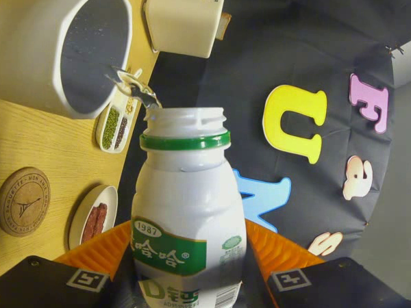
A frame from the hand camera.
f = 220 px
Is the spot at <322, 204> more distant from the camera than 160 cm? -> No
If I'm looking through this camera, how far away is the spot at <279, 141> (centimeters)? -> Around 75.3 cm
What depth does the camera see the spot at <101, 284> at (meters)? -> Around 0.065 m
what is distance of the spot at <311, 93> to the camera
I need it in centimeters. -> Around 74.8 cm
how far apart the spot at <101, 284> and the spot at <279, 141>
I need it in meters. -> Around 0.755 m
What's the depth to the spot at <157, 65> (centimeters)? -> Around 67.3 cm
